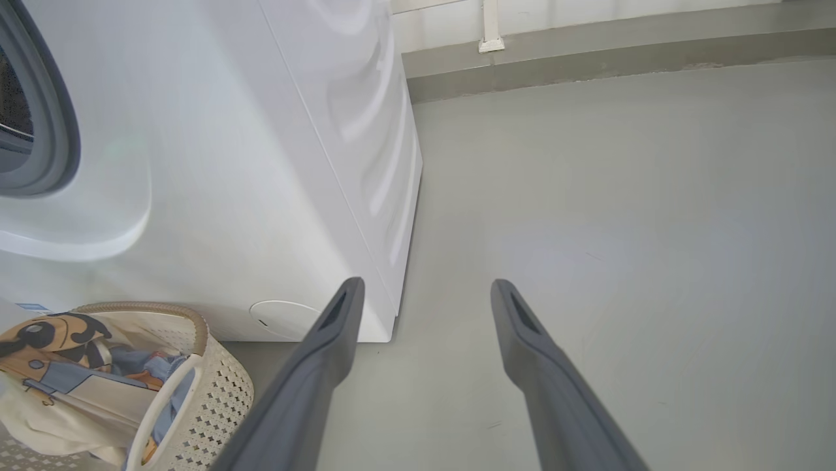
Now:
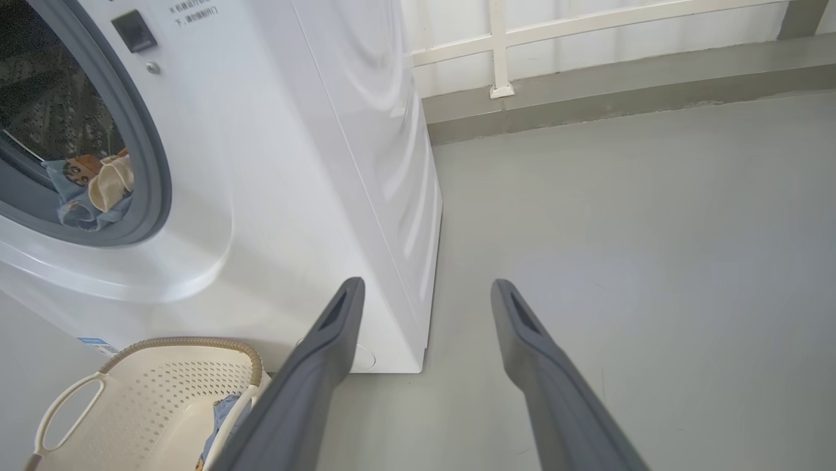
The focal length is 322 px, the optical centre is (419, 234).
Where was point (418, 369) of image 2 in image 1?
[387, 338]
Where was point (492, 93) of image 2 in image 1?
[481, 46]
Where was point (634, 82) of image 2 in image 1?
[632, 39]
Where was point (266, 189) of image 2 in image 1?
[176, 114]
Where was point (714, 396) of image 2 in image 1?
[701, 371]
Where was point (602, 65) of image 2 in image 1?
[599, 22]
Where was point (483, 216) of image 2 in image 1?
[465, 179]
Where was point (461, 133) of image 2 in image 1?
[445, 90]
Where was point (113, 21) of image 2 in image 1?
out of view
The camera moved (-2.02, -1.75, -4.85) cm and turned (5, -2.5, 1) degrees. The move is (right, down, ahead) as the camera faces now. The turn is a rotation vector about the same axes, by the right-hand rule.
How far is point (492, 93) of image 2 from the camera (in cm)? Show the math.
In image 1: (481, 46)
Lens distortion: small
With the camera's turn undone = (481, 46) rotated by (-5, 2.5, -1) degrees = (490, 79)
Disparity in y = 79 - 93 = -14 px
Pixels from centre = 79 - 234 = -155 px
Depth = (focal length × move down - pixels from centre × move ahead) / disparity = (322 × (-1.75) - (-155) × (-4.85)) / (-14) = (-563.5 - 751.75) / (-14) = -1315.25 / (-14) = 93.9 cm
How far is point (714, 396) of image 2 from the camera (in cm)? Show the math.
In image 1: (701, 371)
Lens distortion: too large to triangulate
Estimated depth ≈ 35.4 cm
